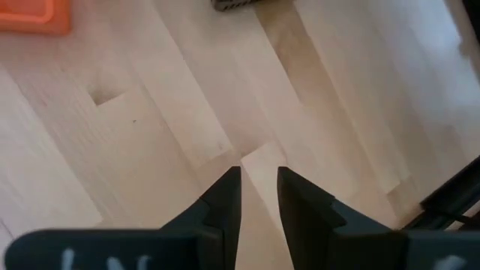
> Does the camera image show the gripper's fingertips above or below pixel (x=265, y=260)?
above
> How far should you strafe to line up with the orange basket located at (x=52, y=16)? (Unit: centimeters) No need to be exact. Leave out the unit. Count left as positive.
16
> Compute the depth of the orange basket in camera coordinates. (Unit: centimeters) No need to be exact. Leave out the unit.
19
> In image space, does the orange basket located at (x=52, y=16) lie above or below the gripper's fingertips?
above
